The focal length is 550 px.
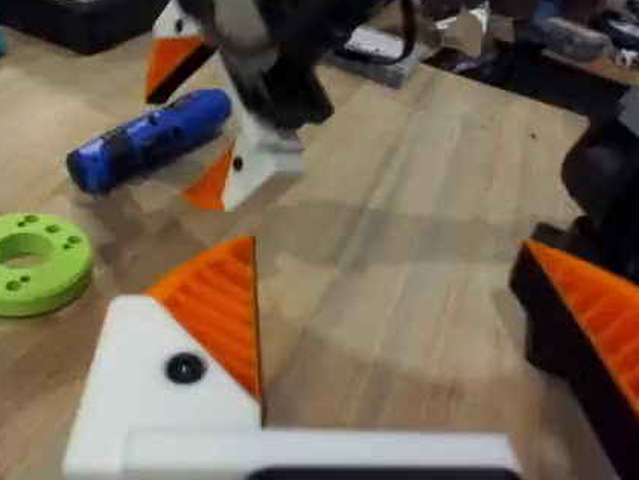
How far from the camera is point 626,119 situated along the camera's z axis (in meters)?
0.402

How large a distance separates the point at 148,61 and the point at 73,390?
0.497 m

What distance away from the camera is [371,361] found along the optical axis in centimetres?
38.6

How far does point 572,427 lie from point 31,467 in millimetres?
334

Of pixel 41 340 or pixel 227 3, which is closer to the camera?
pixel 227 3

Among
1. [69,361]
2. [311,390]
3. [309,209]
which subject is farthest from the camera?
[309,209]

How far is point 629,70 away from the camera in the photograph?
5.309 feet

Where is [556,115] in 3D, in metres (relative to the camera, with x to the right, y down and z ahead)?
(0.349, -0.186, 0.869)

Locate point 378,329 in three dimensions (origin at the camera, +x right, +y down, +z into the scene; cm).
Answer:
(4.2, 6.5, 41.2)

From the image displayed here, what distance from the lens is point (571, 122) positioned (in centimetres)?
86.0

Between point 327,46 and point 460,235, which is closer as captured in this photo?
point 327,46

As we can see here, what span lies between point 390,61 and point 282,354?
541 mm

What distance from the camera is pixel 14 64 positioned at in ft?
1.947

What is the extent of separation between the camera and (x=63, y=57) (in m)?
0.636

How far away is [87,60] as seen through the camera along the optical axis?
64.3 cm

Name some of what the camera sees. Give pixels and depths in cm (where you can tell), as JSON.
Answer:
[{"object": "orange wedge", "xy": [216, 314]}, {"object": "screwdriver", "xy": [148, 137], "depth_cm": 47.1}]

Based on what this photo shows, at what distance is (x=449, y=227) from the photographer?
21.51 inches

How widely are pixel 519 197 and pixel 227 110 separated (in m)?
0.329
